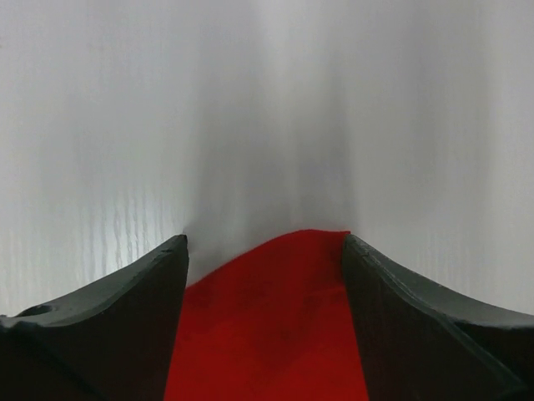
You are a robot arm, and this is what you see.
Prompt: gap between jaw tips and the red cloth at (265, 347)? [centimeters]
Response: The red cloth is 4.5 centimetres away.

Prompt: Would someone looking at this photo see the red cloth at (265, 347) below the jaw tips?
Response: Yes.

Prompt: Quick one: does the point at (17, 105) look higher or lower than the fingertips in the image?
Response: In the image, the point at (17, 105) appears higher than the fingertips.

